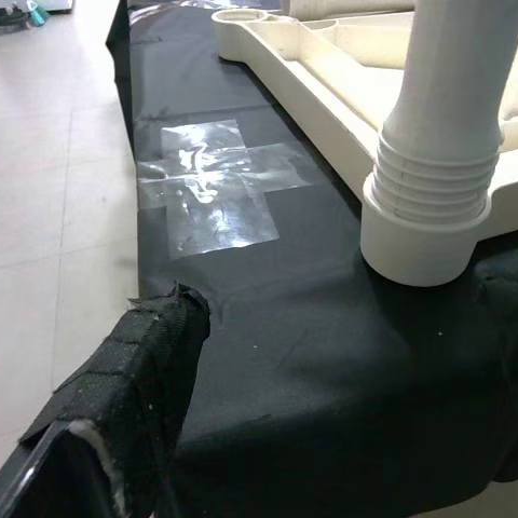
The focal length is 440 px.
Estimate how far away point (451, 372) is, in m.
0.164
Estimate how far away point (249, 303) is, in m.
0.189
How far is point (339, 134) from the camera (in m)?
0.253
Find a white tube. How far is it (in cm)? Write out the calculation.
Pixel: (425, 205)
Opposite edges: (383, 125), (497, 148)
Size in the image = sqrt((497 - 383)^2 + (148 - 125)^2) = 116 px
Physical size ≈ 4.2 cm
Distance from the camera = focal length * physical size / size in the image = 440 * 4.2 / 116 = 15.9 cm
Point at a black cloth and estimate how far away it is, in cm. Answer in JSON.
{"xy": [353, 398], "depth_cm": 15.9}
